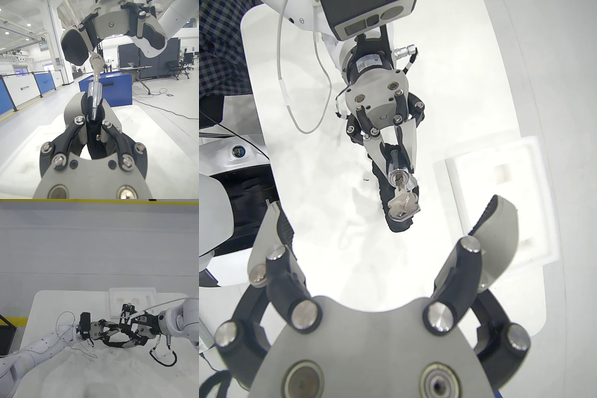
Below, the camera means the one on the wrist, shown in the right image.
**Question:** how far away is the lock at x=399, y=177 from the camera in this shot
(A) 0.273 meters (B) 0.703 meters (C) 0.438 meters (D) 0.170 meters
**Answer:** D

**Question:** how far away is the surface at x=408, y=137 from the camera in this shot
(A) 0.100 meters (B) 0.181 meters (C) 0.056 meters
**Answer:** B

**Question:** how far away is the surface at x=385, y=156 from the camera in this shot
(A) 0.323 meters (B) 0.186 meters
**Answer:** B

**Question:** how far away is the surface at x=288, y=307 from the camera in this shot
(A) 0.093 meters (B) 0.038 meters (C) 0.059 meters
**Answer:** C

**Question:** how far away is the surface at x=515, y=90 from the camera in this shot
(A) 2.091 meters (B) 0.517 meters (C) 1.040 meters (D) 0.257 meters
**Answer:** C

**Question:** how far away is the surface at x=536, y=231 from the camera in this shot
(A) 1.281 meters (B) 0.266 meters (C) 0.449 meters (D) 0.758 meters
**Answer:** C

